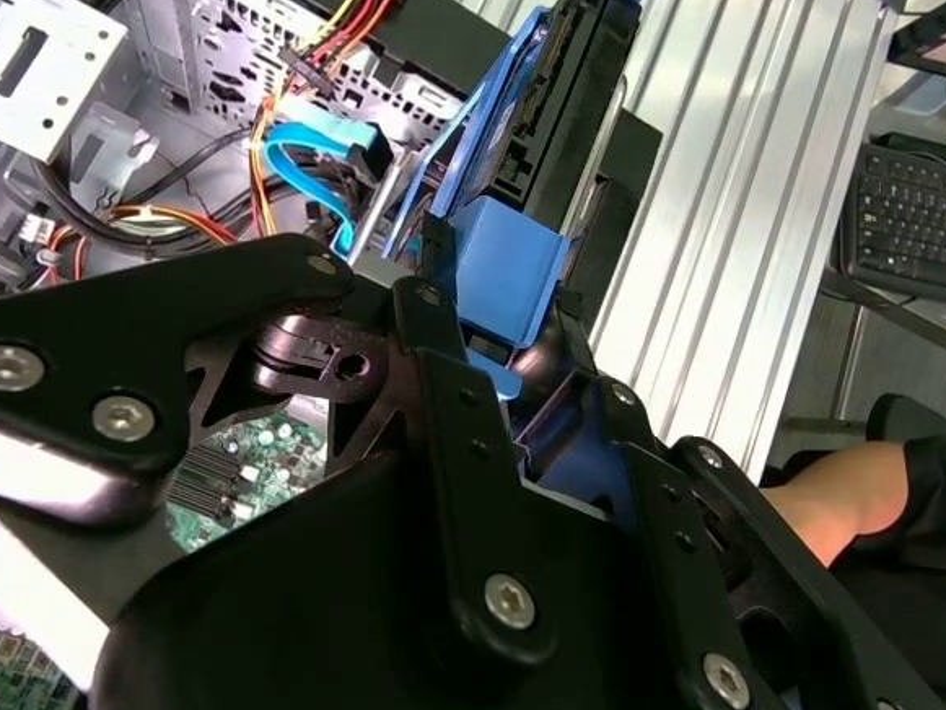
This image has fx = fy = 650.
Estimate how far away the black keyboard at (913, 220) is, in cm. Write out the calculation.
Real size ≈ 15.7 cm
Edge pixels: (897, 291), (928, 157)
Apparent size = √((928 − 897)² + (291 − 157)²) = 138 px
Depth = focal length × real size ÷ apparent size = 650 × 15.7 ÷ 138 = 73.9 cm
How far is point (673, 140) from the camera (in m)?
0.520
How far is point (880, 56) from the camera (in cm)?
60.3
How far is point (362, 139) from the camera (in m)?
0.210
